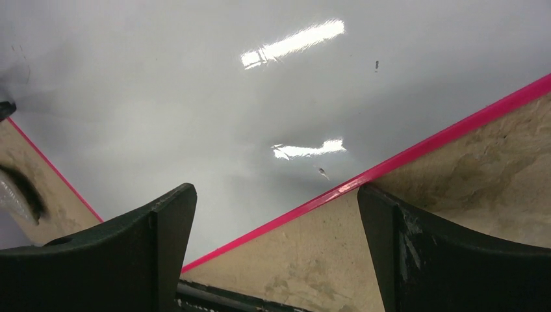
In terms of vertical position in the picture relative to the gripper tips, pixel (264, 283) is further down.
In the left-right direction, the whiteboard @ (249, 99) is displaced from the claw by 0.015m to the left.
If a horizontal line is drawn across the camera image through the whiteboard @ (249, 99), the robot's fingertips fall below it.
